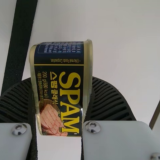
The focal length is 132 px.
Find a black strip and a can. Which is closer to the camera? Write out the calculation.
Black strip: at (20, 43), depth: about 17.9 cm
Can: at (60, 86), depth: about 9.7 cm
Depths: 9.7 < 17.9
Closer to the camera: can
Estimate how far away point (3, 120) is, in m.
0.07
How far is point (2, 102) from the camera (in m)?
0.09
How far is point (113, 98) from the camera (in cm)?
9.2
